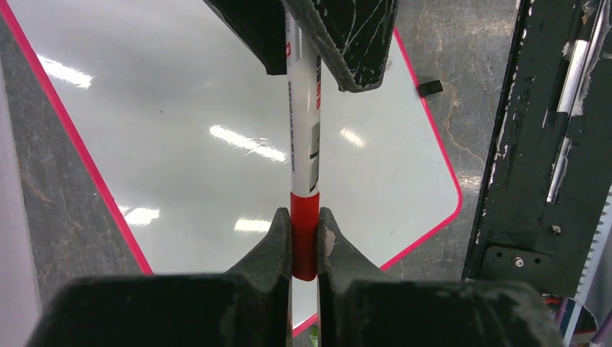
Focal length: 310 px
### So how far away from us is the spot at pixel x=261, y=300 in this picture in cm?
4.5

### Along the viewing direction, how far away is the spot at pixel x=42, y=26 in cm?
20.1

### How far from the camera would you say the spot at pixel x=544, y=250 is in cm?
35.1

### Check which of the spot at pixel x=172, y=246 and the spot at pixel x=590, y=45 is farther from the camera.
spot at pixel x=590, y=45

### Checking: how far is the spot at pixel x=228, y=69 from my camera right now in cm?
24.4

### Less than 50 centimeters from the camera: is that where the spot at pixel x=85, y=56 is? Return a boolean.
true

